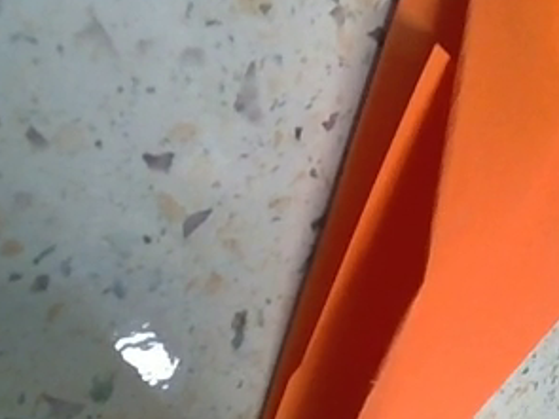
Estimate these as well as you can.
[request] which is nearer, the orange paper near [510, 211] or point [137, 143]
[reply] point [137, 143]
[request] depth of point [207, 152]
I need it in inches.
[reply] 2.8 inches
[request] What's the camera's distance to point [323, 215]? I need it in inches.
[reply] 3.4 inches
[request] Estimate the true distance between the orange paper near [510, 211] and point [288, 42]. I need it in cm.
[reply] 5.1 centimetres
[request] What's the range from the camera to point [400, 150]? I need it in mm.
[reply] 87 millimetres
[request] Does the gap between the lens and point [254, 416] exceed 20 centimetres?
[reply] no
